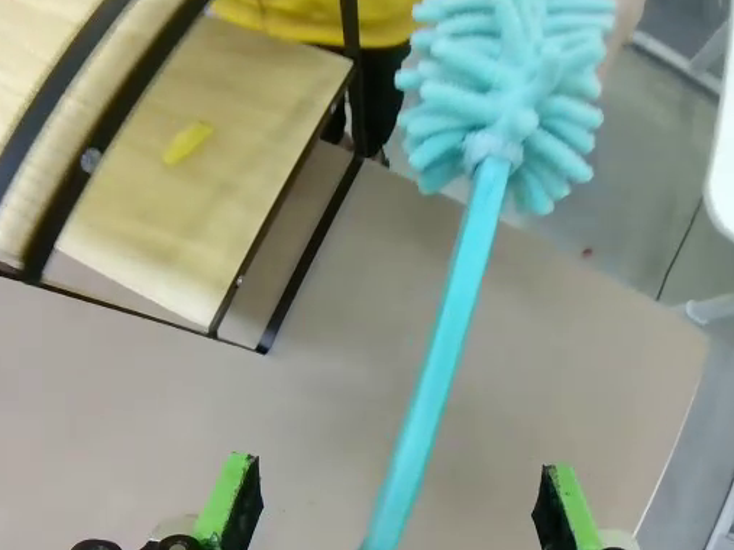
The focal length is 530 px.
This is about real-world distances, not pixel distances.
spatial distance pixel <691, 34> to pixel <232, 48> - 138.8 centimeters
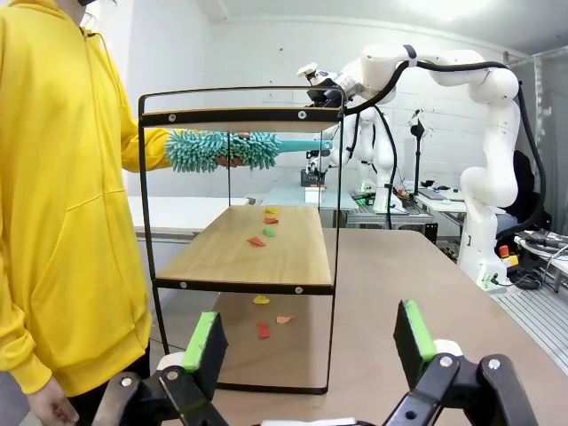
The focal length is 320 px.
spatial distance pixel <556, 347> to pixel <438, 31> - 385.2 centimeters
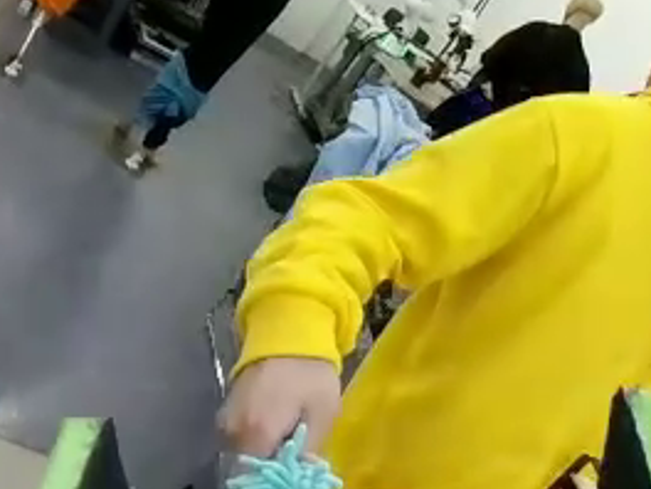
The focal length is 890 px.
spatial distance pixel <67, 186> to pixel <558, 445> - 265.5 centimeters
